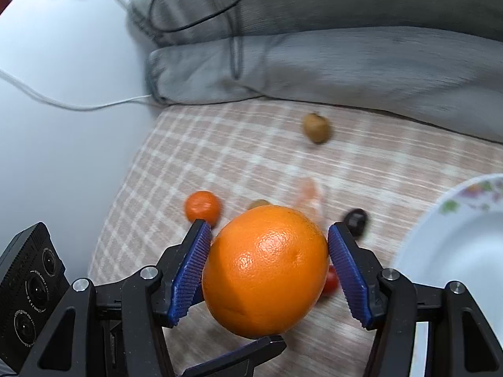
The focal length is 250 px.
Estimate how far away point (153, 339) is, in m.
0.045
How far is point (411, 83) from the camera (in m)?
0.179
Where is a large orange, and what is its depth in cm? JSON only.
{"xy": [266, 266], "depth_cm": 10.0}
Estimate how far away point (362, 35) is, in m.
0.193
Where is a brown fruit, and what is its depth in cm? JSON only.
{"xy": [317, 127], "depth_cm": 22.8}
